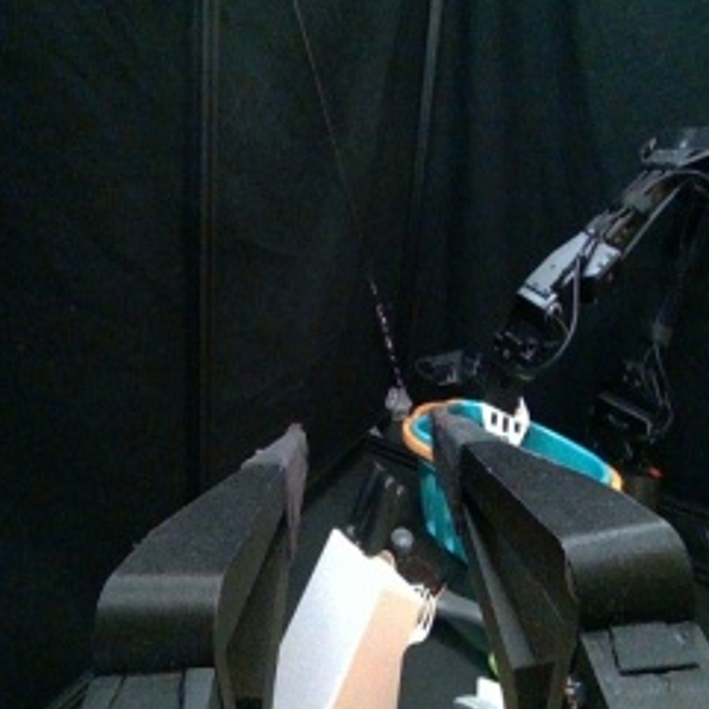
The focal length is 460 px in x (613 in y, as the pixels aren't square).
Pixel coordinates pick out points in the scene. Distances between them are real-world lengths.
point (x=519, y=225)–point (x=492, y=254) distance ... 7cm.
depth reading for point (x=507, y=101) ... 94cm.
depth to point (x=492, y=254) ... 98cm.
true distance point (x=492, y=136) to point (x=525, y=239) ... 17cm.
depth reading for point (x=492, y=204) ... 97cm.
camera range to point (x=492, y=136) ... 95cm.
